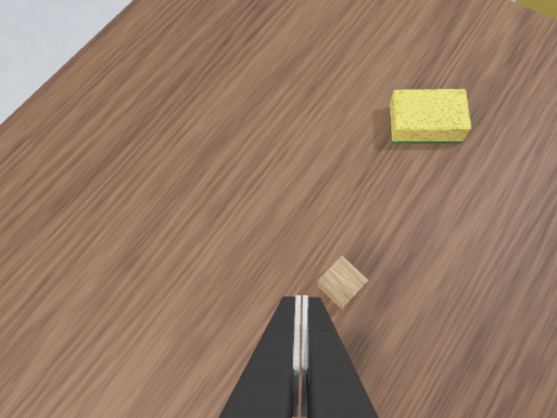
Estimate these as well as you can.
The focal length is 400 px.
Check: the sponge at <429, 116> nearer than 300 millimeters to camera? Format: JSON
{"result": false}

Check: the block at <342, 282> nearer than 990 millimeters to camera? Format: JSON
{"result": true}

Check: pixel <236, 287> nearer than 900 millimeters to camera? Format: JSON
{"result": true}

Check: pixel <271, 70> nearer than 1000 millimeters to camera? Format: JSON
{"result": true}

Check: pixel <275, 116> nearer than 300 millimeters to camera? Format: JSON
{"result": false}

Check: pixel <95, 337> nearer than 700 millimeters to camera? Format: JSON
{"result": true}

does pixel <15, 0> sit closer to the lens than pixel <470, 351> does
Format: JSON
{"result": false}

